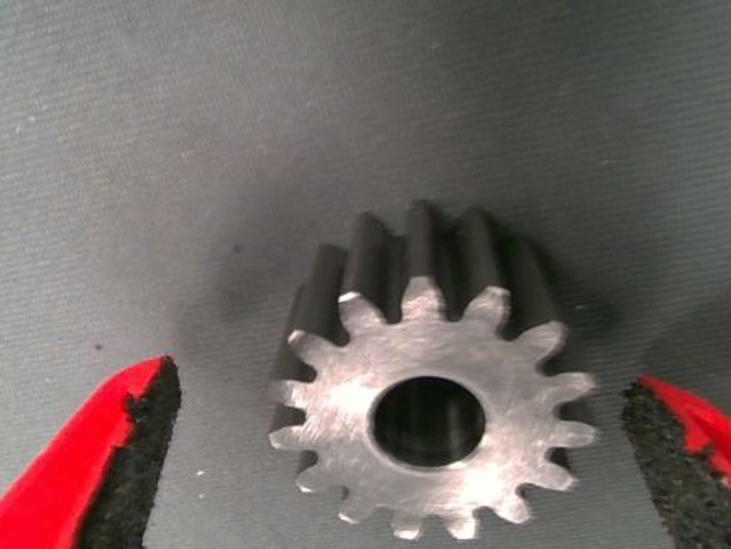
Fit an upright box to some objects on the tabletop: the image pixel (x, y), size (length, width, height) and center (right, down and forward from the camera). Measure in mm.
1. metal gear: [429, 393]; [39, 38, 24]; [9, 13, 92] mm

